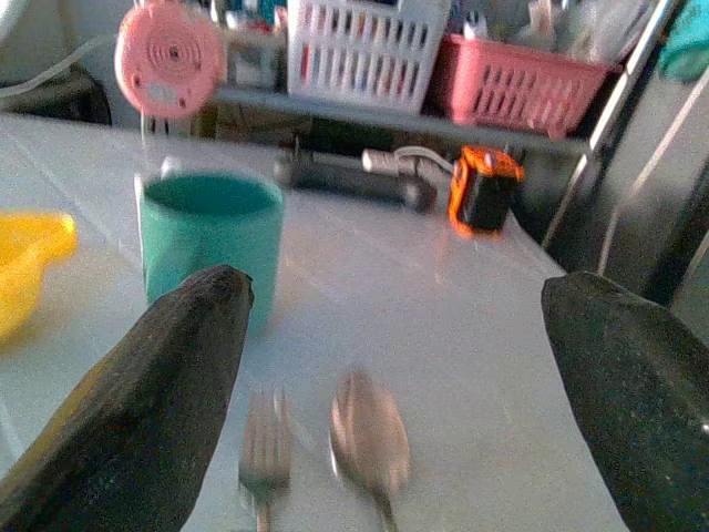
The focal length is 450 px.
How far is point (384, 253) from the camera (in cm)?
42.1
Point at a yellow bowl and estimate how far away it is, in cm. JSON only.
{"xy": [36, 238], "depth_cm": 25.8}
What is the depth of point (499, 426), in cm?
24.7
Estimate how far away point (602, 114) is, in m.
0.687
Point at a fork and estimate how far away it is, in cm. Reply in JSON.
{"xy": [264, 462], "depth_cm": 20.0}
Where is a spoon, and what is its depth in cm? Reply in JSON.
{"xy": [368, 432], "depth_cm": 21.1}
